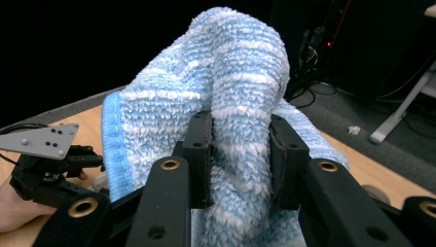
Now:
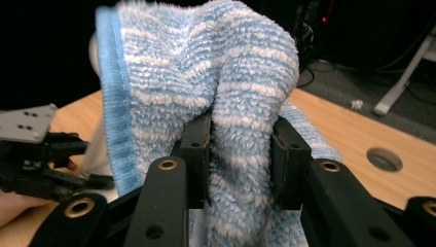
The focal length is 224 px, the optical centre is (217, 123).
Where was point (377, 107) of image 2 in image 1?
[374, 135]
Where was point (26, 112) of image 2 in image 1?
[53, 129]
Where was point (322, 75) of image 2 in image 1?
[322, 98]
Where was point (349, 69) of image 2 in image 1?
[349, 94]
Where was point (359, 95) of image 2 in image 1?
[357, 121]
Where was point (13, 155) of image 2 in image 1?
[36, 168]
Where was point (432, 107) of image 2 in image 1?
[426, 140]
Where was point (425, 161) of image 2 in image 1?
hidden
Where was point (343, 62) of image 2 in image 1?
[344, 86]
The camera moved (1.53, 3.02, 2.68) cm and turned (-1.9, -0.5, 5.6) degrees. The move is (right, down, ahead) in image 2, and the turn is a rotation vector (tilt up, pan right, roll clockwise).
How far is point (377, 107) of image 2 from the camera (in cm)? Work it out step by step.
Match in image 1: (374, 135)
Lens distortion: small
With the camera's turn undone = (374, 135) rotated by (1.9, 0.5, -5.6) degrees = (377, 112)
Disparity in y = 112 - 107 = 5 px, too small to triangulate
Depth by eye ≈ 136.5 cm
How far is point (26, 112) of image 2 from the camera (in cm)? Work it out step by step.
Match in image 1: (53, 129)
Lens distortion: small
With the camera's turn undone = (53, 129) rotated by (1.9, 0.5, -5.6) degrees = (57, 137)
Disparity in x = 57 - 26 = 31 px
Pixels from centre = 57 - 217 = -160 px
Depth = (focal length * move right - pixels from centre * move ahead) / disparity = (224 * 1.53 - (-160) * 2.68) / 31 = (342.72 - (-428.8)) / 31 = 771.52 / 31 = 24.9 cm
